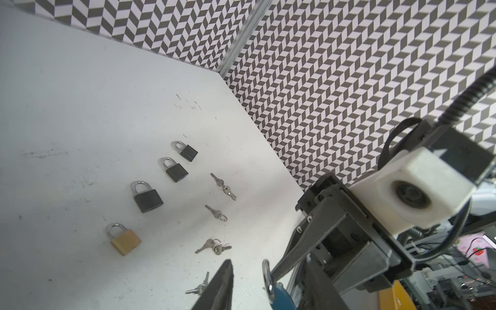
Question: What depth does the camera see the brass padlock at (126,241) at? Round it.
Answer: 24 centimetres

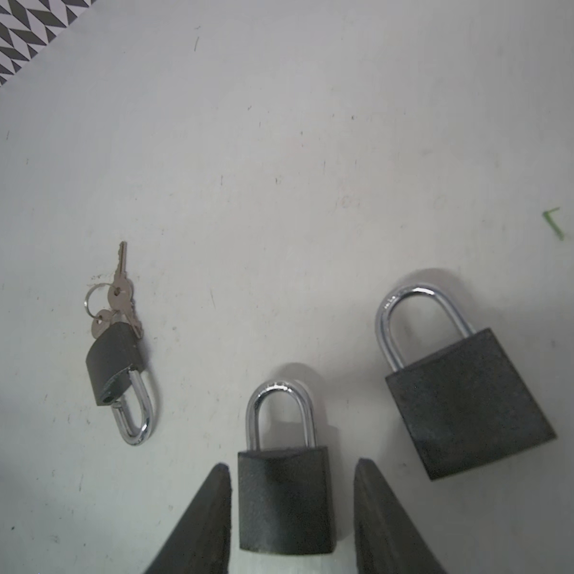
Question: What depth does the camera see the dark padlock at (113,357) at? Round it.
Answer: 16 centimetres

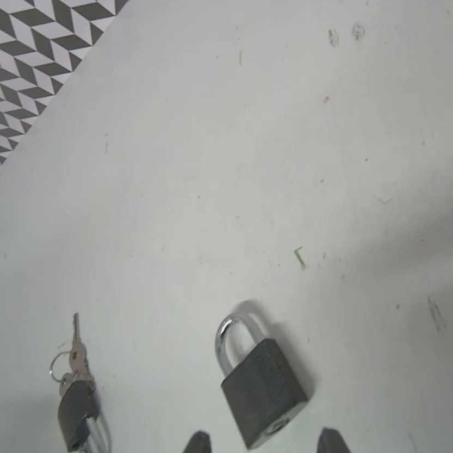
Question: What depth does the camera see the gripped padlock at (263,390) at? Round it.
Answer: 14 centimetres

